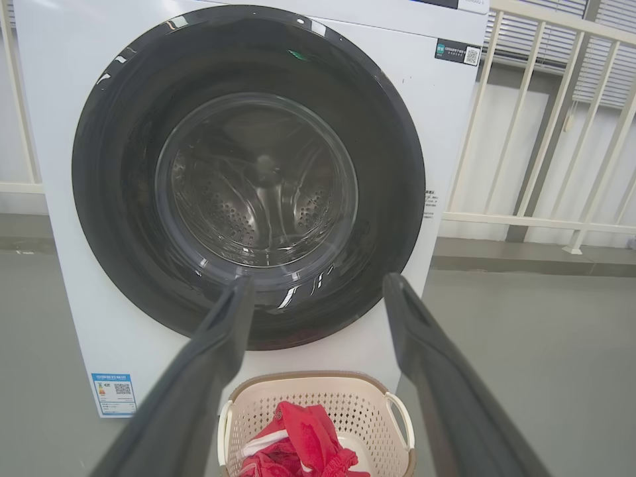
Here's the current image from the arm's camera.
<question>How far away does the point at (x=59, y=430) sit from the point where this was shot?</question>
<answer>Close to 58.7 centimeters.</answer>
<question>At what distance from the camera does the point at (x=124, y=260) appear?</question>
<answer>I'd say 46.0 centimeters.</answer>
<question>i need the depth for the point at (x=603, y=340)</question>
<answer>About 104.0 centimeters.</answer>
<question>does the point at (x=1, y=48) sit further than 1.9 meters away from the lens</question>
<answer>no</answer>
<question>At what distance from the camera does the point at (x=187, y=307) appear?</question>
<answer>About 49.6 centimeters.</answer>
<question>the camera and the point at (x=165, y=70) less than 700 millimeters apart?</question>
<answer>yes</answer>
